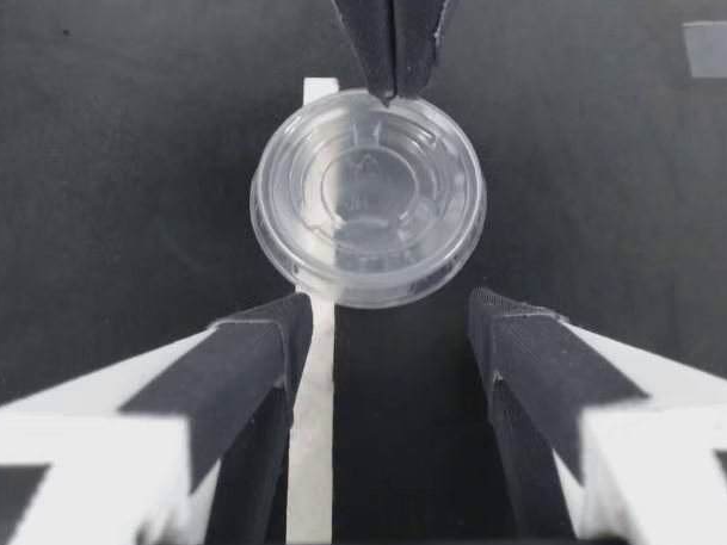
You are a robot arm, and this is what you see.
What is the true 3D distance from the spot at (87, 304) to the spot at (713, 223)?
About 14.9 cm.

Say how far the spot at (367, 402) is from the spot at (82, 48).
About 11.9 cm.

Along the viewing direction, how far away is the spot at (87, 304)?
About 17.5 cm.

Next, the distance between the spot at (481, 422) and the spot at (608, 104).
About 9.0 cm.

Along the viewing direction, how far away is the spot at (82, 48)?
About 20.1 cm.

